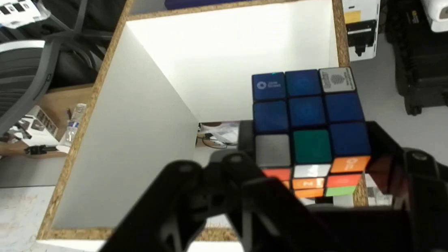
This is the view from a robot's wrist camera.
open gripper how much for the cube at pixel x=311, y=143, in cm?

5.9 cm

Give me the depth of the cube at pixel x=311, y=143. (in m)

0.144 m

